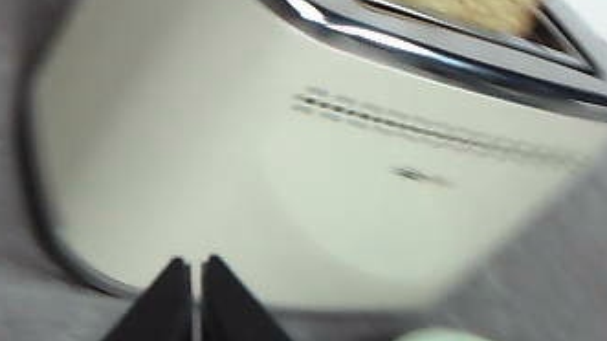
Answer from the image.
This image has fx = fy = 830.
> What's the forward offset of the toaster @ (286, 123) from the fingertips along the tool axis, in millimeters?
183 millimetres.
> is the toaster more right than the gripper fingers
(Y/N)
Y.
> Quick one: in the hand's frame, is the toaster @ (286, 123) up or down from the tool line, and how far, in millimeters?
Down: 54 millimetres.
